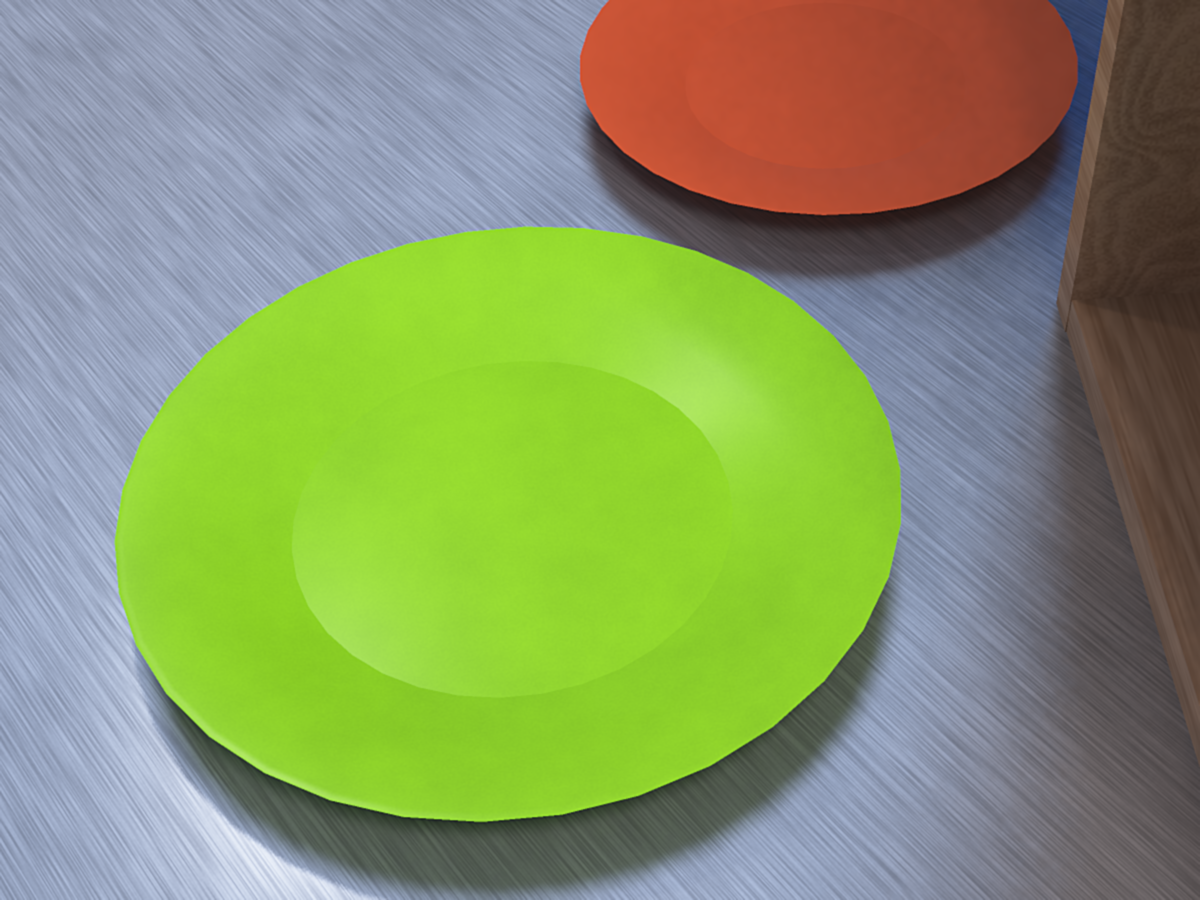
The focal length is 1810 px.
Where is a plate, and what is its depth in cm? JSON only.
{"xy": [508, 523], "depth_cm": 60.3}
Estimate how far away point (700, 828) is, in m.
0.53
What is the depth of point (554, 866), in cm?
51.9
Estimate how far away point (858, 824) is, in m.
0.52
